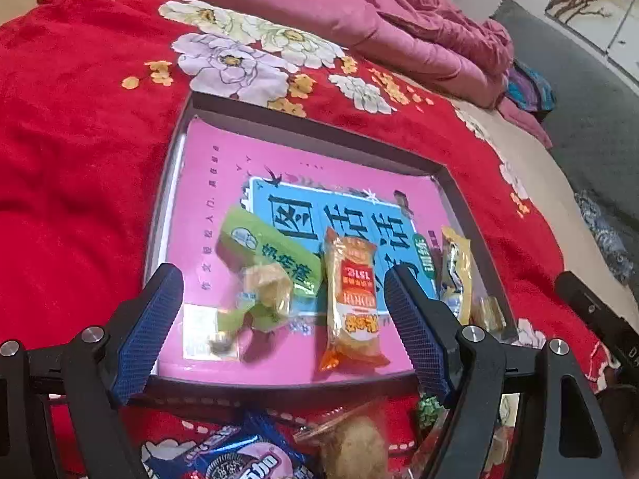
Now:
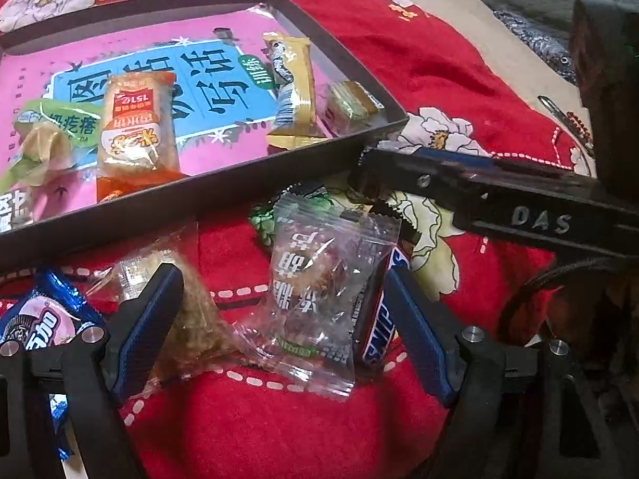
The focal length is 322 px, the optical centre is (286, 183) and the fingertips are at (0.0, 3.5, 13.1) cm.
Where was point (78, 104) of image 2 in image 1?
[286, 238]
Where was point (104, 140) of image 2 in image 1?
[337, 313]
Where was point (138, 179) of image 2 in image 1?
[356, 355]
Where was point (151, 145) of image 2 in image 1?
[375, 332]
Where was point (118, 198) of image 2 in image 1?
[345, 377]
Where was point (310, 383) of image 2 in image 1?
out of view
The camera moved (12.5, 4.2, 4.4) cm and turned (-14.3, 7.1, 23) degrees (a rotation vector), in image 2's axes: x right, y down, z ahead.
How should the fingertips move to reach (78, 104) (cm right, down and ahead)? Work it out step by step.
Same point in image 1: (286, 238)
Lens distortion: too large to triangulate
Depth ≈ 18.4 cm
Right of the camera ≈ -14.4 cm
Down from the camera ≈ -5.4 cm
Offset = (right, down, depth) − fingertips = (-14.4, -5.4, 18.4) − (0.0, 3.5, 13.1) = (-14.4, -8.9, 5.3) cm
Would closing now pinch that exact spot? no
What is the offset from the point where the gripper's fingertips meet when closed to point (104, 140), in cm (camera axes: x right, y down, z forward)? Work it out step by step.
Same point in image 1: (337, 313)
Lens distortion: too large to triangulate
Depth ≈ 15.3 cm
Right of the camera ≈ -9.8 cm
Down from the camera ≈ -2.3 cm
Offset = (right, down, depth) − fingertips = (-9.8, -2.3, 15.3) − (0.0, 3.5, 13.1) = (-9.8, -5.8, 2.2) cm
Would closing now pinch that exact spot? no
